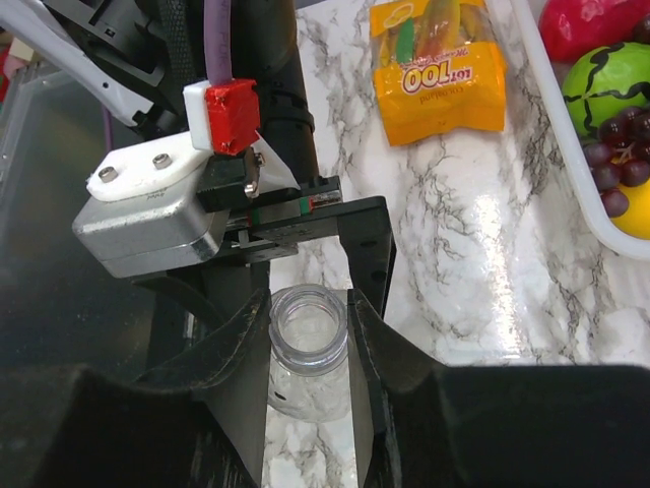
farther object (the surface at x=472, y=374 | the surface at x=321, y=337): surface at x=321, y=337
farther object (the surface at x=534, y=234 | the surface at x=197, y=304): surface at x=534, y=234
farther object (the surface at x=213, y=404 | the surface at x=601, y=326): surface at x=601, y=326
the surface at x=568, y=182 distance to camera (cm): 39.2
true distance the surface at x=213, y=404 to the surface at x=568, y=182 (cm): 42.7
